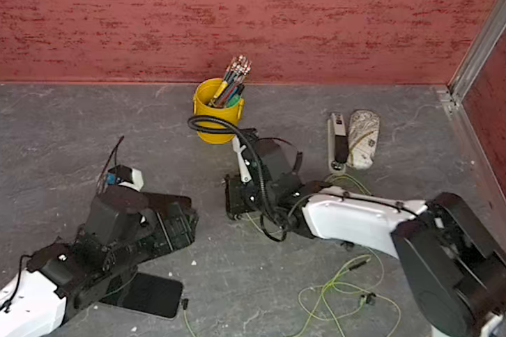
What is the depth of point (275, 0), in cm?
107.0
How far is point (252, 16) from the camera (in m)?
1.105
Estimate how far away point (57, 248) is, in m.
0.612
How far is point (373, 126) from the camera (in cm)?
112.4
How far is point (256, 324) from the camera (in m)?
0.877
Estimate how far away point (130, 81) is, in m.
1.276
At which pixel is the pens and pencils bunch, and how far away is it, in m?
(229, 92), 1.049 m
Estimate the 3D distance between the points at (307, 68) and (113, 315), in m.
0.723
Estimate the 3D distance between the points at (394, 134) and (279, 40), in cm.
34.0
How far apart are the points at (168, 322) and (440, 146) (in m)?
0.717
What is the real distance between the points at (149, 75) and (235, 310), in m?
0.617
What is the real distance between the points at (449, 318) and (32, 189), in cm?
80.7
